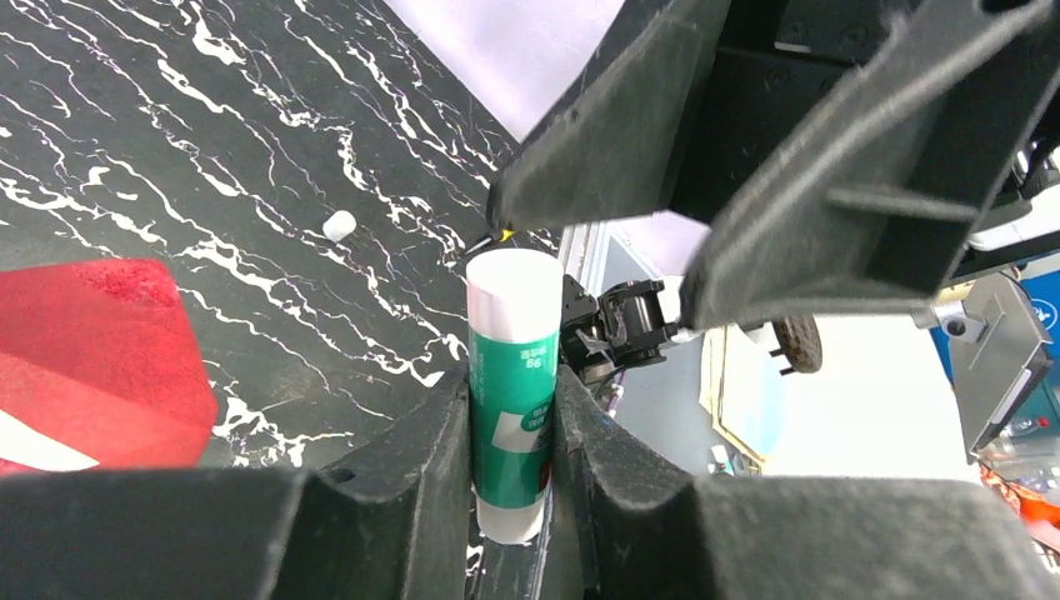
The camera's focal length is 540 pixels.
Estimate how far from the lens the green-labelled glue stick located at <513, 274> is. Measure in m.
0.105m, roughly.
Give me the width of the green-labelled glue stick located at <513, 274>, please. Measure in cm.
Maybe 1.8cm.
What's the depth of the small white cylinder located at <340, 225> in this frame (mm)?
Looks like 461mm.
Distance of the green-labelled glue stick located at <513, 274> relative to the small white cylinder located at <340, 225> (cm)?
About 39.2cm apart.
